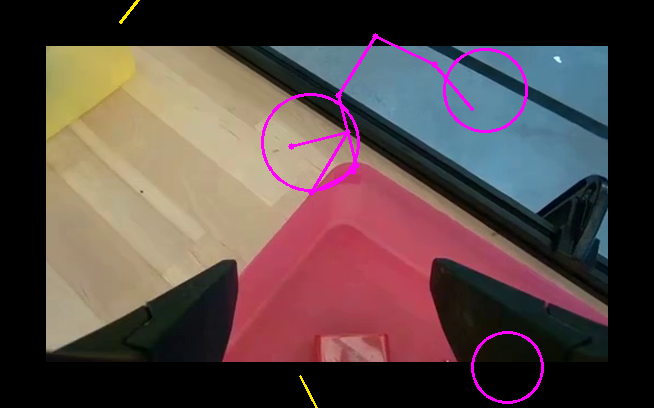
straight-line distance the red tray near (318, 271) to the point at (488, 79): 52.2 inches
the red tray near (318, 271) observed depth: 10.4 inches
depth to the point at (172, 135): 12.2 inches
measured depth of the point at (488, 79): 52.9 inches
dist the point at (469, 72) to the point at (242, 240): 52.2 inches
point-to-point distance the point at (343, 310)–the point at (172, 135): 8.2 inches
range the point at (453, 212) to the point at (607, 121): 54.7 inches
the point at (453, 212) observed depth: 11.6 inches
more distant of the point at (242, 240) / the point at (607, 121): the point at (607, 121)
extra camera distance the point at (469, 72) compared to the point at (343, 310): 43.2 inches
